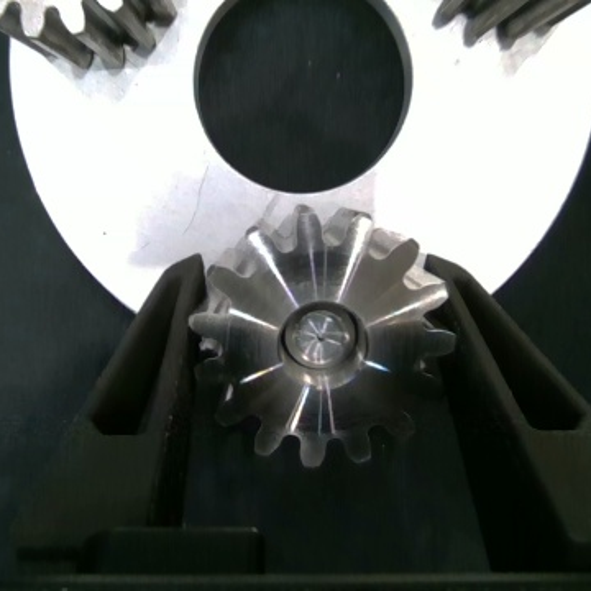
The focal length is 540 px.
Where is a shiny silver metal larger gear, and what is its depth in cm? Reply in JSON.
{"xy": [319, 334], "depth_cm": 9.6}
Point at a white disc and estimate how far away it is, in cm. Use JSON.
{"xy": [148, 199], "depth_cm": 12.5}
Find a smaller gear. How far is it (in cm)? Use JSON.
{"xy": [71, 30], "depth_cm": 9.7}
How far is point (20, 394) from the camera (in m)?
0.143
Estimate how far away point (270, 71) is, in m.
0.126
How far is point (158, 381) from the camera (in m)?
0.087
